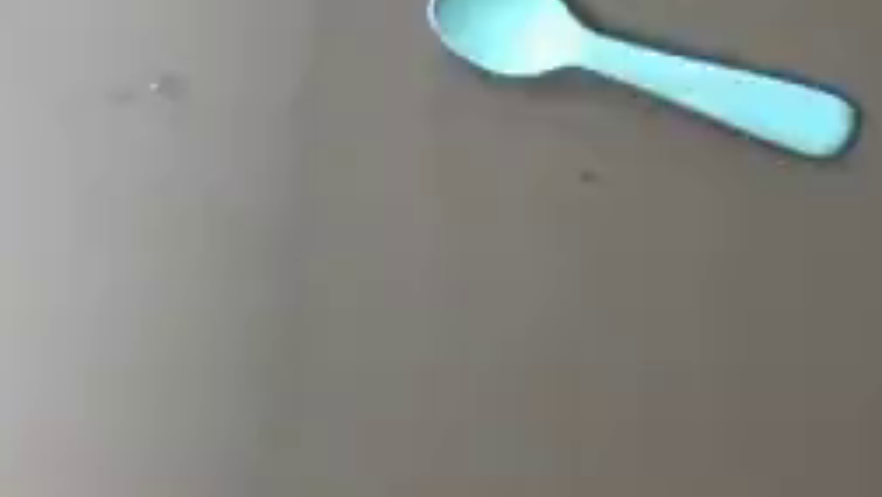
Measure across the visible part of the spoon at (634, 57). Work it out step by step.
Real size ≈ 15.9 cm
Edge pixels: (427, 4), (860, 116)
Apparent size = √((860 - 427)² + (116 - 4)²) = 447 px
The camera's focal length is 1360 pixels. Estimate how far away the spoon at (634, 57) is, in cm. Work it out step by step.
Distance = focal length × real size / apparent size = 1360 × 15.9 / 447 = 48.4 cm
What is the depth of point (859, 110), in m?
0.483
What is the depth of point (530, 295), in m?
0.509
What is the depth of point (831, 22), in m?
0.473
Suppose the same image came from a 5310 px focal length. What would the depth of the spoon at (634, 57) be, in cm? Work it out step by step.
Distance = focal length × real size / apparent size = 5310 × 15.9 / 447 = 188.9 cm
